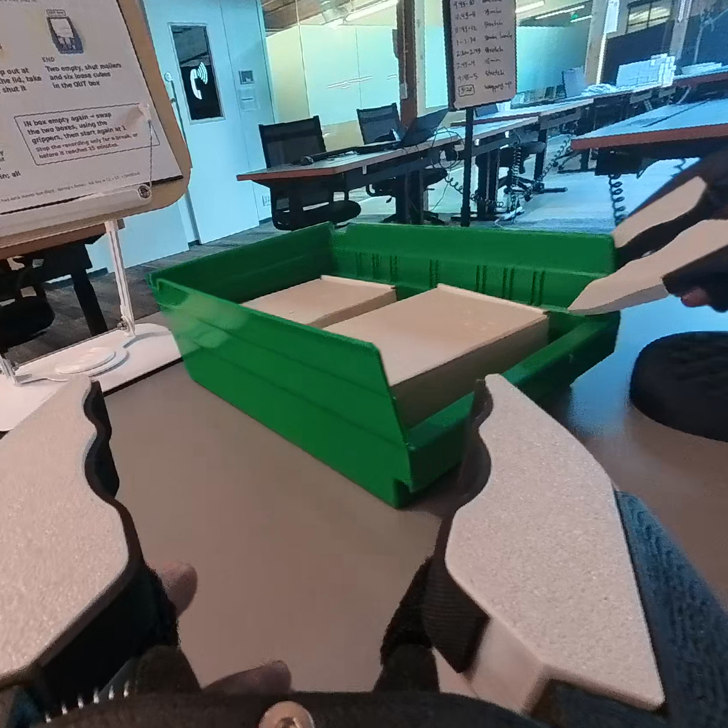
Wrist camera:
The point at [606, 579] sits 7.3 centimeters from the camera.
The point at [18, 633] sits 5.3 centimeters from the camera.
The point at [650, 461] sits 29.0 centimeters from the camera.
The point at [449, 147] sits 344.0 centimeters from the camera.
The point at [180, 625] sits 19.6 centimeters from the camera.
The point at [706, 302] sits 31.7 centimeters from the camera.
